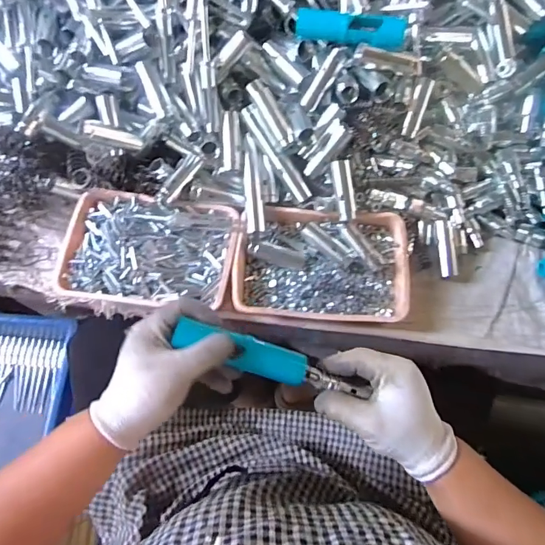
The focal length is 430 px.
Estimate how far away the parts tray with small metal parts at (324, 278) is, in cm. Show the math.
Opposite edges: (233, 262), (409, 272)
True span ≈ 21.5 cm
Span in pixels = √((409 - 233)² + (272 - 262)²) = 176 px
Distance = focal length × true span / span in pixels = 430 × 21.5 / 176 = 52.5 cm
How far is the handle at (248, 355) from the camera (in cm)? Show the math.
Opposite edges: (173, 330), (306, 374)
True span ≈ 12.6 cm
Span in pixels = √((306 - 173)² + (374 - 330)²) = 140 px
Distance = focal length × true span / span in pixels = 430 × 12.6 / 140 = 38.7 cm
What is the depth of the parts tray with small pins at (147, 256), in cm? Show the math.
Opposite edges: (63, 239), (232, 262)
True span ≈ 20.7 cm
Span in pixels = √((232 - 63)² + (262 - 239)²) = 171 px
Distance = focal length × true span / span in pixels = 430 × 20.7 / 171 = 52.1 cm
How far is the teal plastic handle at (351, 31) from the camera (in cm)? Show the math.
Opposite edges: (295, 21), (404, 35)
True span ≈ 12.2 cm
Span in pixels = √((404 - 295)² + (35 - 21)²) = 110 px
Distance = focal length × true span / span in pixels = 430 × 12.2 / 110 = 47.7 cm
